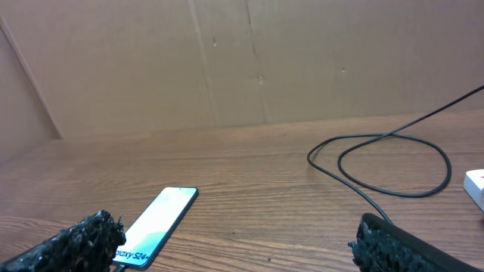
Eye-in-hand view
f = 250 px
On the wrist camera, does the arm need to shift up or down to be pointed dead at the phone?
down
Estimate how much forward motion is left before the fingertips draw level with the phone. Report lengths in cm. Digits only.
19.3
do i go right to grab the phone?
No
